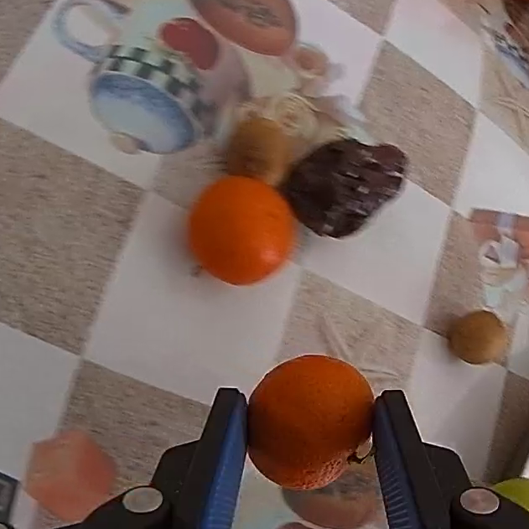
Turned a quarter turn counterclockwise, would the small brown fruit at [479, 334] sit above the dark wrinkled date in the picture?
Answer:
Yes.
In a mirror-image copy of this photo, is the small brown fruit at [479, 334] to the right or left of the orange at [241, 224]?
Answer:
Left.
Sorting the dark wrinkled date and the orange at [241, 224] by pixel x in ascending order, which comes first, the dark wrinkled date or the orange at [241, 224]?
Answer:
The orange.
